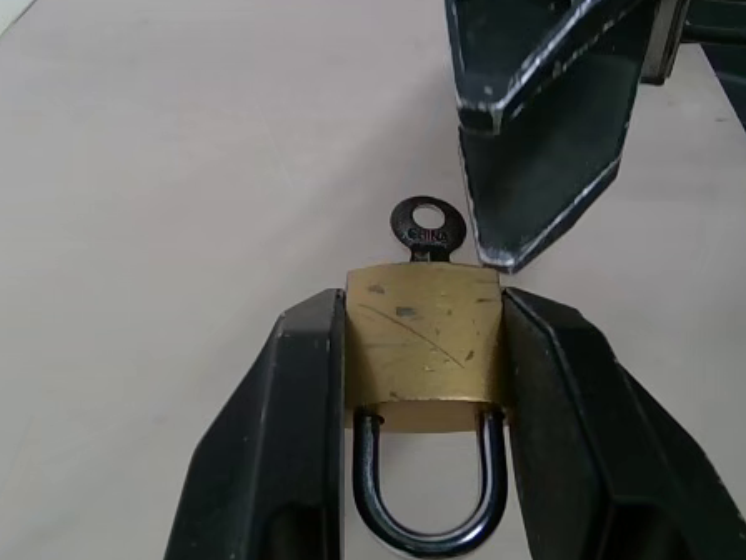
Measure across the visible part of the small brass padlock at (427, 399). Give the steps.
Actual size ~ 5.6 cm
Opposite edges: (427, 197), (427, 559)
Apparent size = 559 - 197 = 362 px
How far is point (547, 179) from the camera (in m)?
0.096
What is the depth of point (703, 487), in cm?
6.5
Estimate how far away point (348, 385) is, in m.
0.091
